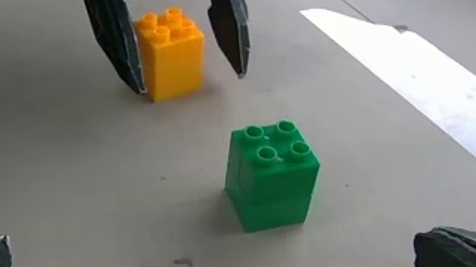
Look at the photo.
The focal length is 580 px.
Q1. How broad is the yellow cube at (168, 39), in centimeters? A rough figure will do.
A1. Something like 3 cm.

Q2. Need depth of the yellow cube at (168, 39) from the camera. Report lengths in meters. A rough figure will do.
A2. The depth is 0.31 m.

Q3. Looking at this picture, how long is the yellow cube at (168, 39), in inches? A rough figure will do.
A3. It's 2 in long.

